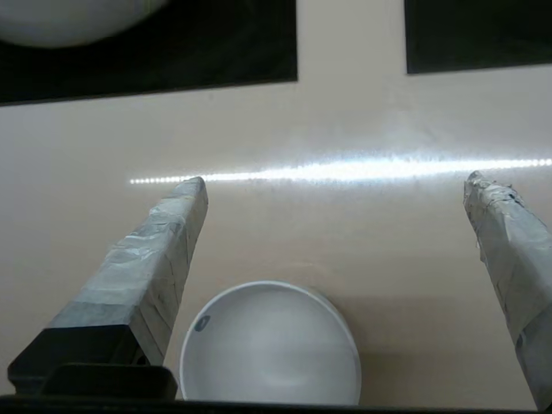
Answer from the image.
From the viewpoint of this photo, the counter at pixel 377,242 is 27.3cm away.
The distance from the camera to the bowl at pixel 271,345 comes out to 28.4cm.
The depth of point 309,225 is 28.6cm.
